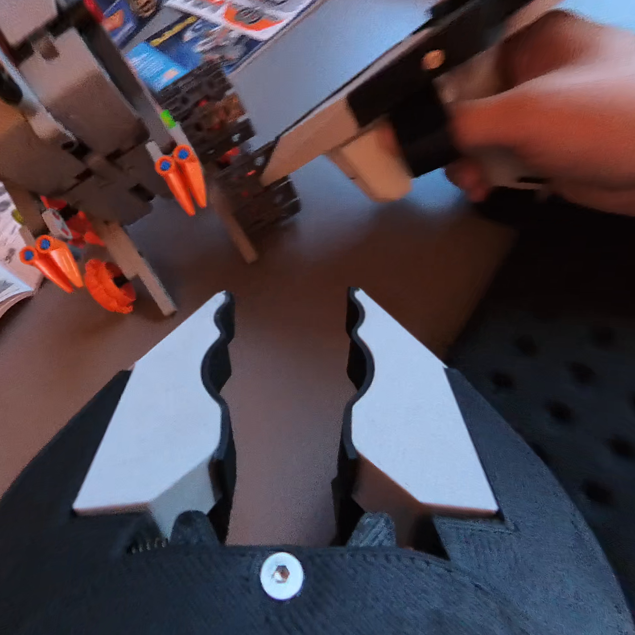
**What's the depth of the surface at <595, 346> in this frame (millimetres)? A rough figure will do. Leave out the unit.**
170

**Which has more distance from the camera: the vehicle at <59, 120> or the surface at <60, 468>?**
vehicle at <59, 120>

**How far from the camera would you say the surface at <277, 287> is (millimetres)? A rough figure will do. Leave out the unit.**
232

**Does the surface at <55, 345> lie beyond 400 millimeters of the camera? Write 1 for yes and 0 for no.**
0

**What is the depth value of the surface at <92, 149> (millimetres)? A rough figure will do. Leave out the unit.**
148

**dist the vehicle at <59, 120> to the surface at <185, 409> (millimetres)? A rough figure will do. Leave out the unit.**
124

